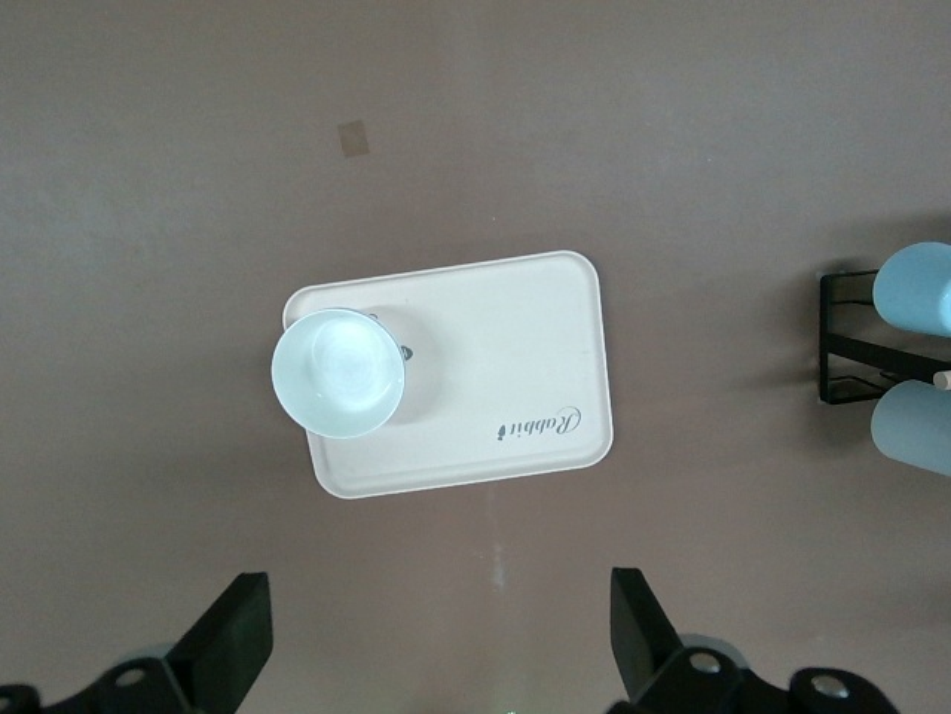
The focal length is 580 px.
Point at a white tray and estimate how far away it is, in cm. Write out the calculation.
Pixel: (507, 397)
Edge pixels: (436, 270), (466, 482)
Size in pixels = sqrt((466 - 436)^2 + (482 - 270)^2) = 214 px
Real size ≈ 21.9 cm
Depth = focal length * real size / size in pixels = 580 * 21.9 / 214 = 59.4 cm
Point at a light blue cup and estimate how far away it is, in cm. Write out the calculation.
Pixel: (338, 365)
Edge pixels: (272, 373), (404, 373)
Size in pixels = 404 - 272 = 132 px
Real size ≈ 11.9 cm
Depth = focal length * real size / size in pixels = 580 * 11.9 / 132 = 52.3 cm
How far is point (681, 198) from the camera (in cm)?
54.7
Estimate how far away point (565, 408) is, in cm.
58.6
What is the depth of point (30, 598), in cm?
62.5
